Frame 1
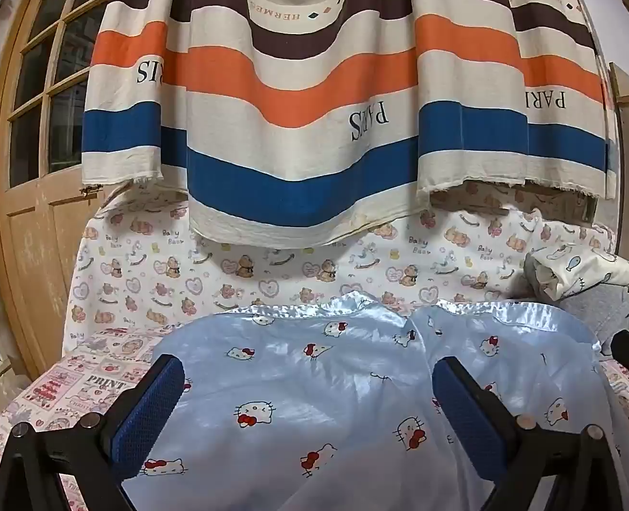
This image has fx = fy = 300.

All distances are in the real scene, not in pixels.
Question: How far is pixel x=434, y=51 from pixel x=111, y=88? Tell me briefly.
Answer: The distance separating pixel x=434, y=51 and pixel x=111, y=88 is roughly 44.5 cm.

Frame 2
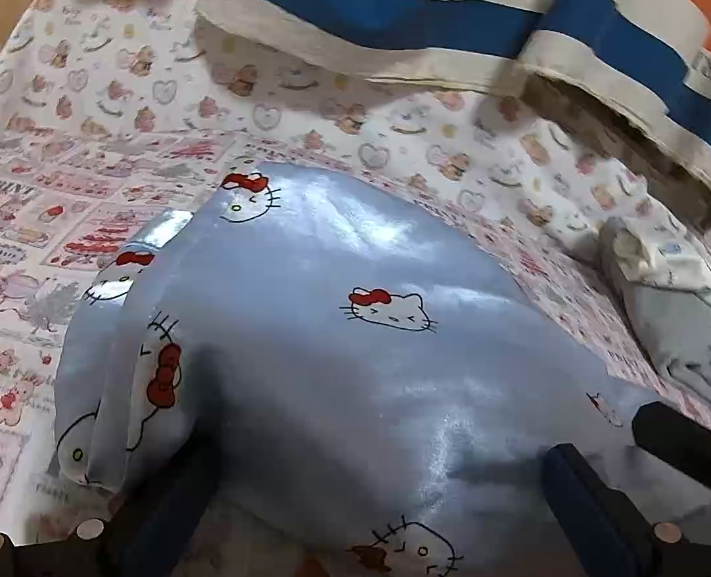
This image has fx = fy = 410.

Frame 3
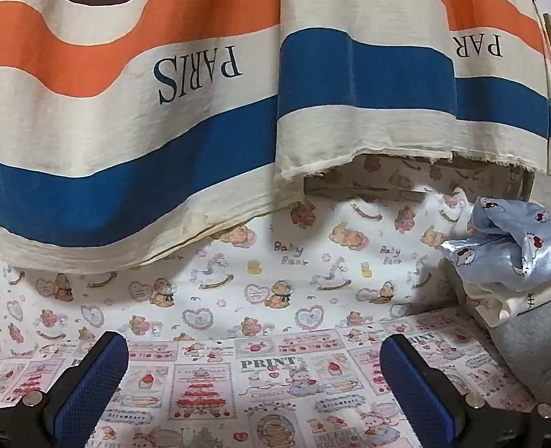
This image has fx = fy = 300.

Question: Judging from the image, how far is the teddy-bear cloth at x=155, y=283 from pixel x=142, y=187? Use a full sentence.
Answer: The straight-line distance between the teddy-bear cloth at x=155, y=283 and pixel x=142, y=187 is 12.4 cm.

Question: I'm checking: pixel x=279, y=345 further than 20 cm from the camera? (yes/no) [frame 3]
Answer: yes

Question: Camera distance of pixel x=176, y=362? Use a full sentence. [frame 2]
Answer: The distance between the camera and pixel x=176, y=362 comes out to 9.2 cm.

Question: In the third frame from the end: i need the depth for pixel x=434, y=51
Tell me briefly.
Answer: The camera sees pixel x=434, y=51 at a depth of 29.0 cm.

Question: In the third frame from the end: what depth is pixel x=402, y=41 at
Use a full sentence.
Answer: From the look of it, pixel x=402, y=41 is 34.2 cm from the camera.

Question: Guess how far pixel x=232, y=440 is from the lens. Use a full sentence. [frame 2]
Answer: Seen from the camera, pixel x=232, y=440 lies at a depth of 9.9 cm.

